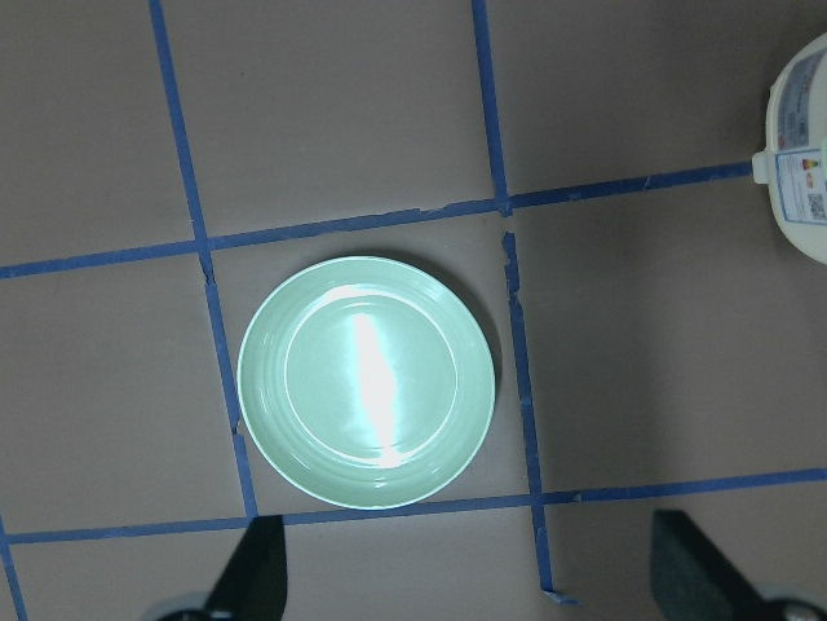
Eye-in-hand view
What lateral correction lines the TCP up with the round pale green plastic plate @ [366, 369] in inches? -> left: 2.1
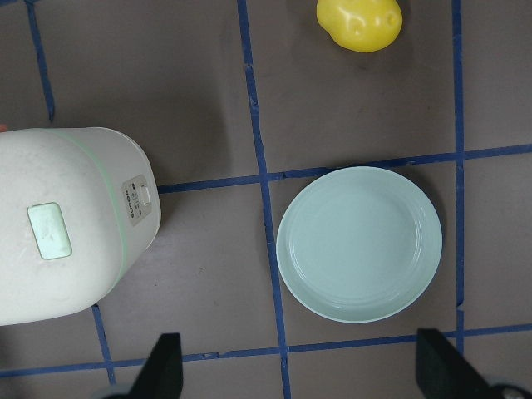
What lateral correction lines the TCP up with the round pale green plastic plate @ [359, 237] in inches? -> right: 4.0
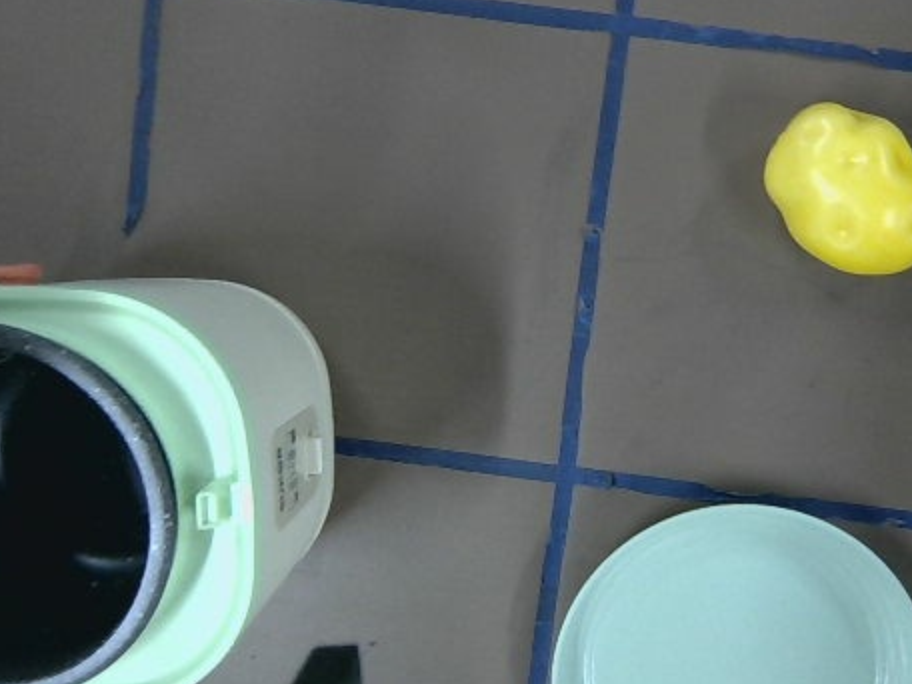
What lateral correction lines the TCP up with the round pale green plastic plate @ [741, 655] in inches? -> right: 3.1
